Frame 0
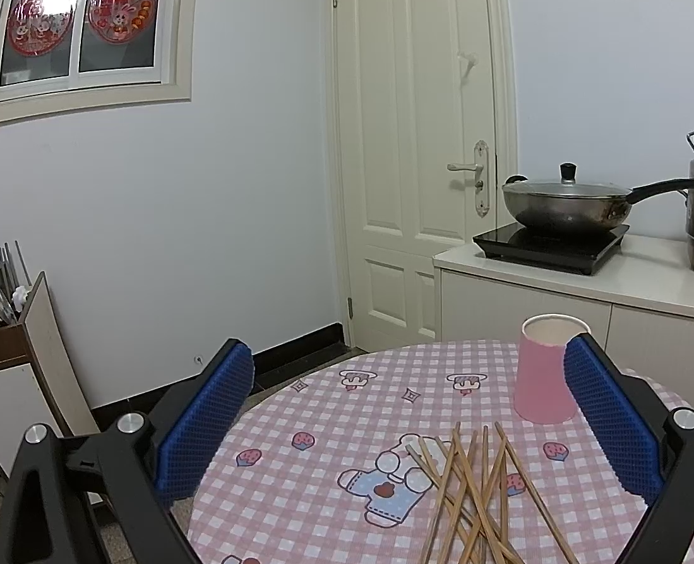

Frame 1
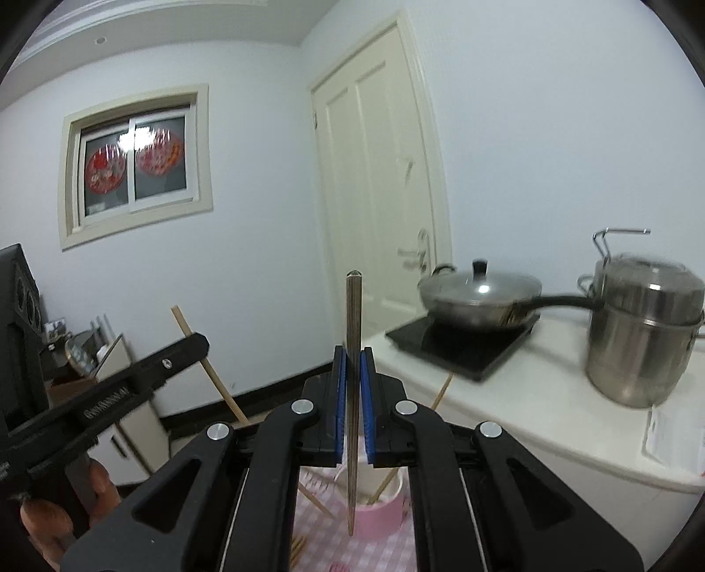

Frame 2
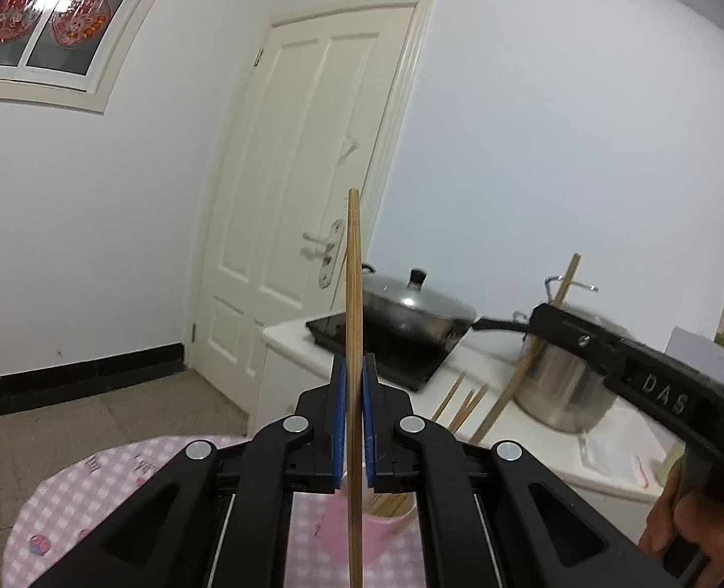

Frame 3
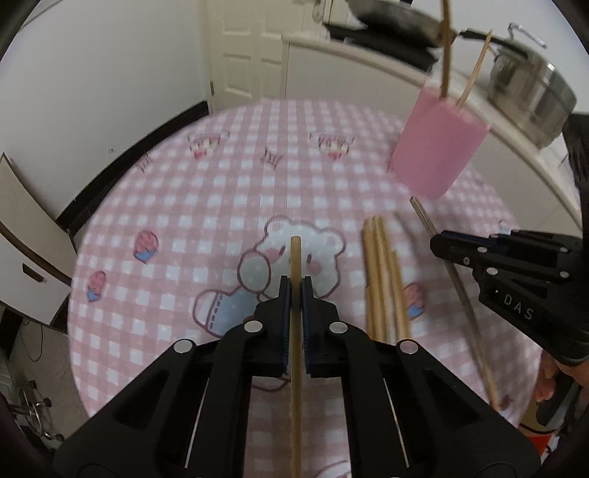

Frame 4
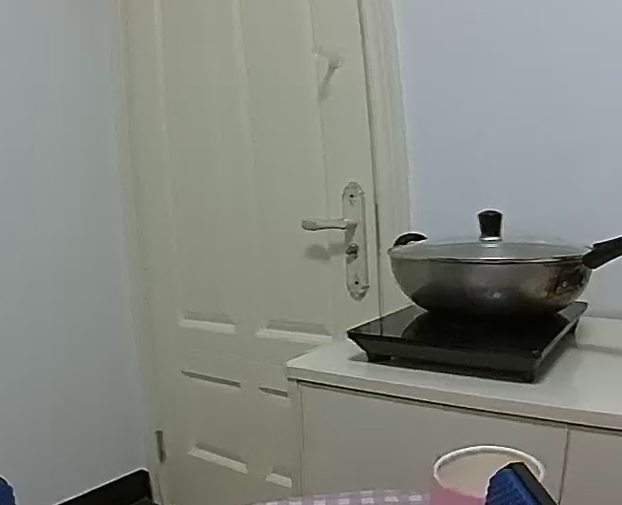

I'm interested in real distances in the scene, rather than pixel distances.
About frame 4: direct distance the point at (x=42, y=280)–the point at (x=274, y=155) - 0.76m
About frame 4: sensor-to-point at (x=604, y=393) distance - 0.60m
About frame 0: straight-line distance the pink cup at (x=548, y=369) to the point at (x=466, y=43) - 1.14m
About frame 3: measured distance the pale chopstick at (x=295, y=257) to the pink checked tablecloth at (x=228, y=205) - 0.09m
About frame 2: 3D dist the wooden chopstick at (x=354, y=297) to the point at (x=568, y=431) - 0.63m
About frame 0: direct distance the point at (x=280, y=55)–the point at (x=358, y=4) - 0.41m
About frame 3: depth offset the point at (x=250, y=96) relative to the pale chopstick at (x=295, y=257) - 1.08m
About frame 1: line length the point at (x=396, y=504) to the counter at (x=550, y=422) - 0.28m
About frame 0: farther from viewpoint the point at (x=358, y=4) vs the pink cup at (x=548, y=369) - the point at (x=358, y=4)
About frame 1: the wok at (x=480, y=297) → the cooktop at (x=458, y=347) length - 0.12m
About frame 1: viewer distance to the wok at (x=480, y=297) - 0.52m
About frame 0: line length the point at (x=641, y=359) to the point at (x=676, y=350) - 0.07m
